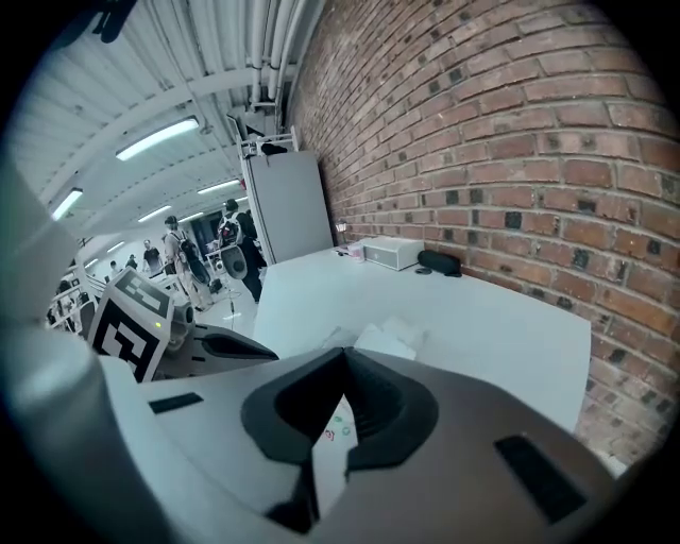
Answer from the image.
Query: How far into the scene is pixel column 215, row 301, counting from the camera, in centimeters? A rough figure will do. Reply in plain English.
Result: Looking through the camera, pixel column 215, row 301 is about 244 cm away.
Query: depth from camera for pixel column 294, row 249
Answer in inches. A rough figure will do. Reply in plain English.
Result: The distance between the lens and pixel column 294, row 249 is 47 in.
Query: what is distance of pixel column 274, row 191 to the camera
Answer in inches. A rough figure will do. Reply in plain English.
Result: The camera is separated from pixel column 274, row 191 by 40 in.
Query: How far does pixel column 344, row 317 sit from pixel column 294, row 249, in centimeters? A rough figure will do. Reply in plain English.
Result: The distance of pixel column 294, row 249 from pixel column 344, row 317 is about 94 cm.
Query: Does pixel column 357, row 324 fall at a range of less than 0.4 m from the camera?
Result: yes
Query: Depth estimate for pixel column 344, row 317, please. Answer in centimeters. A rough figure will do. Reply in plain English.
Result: The range from the camera to pixel column 344, row 317 is 36 cm.
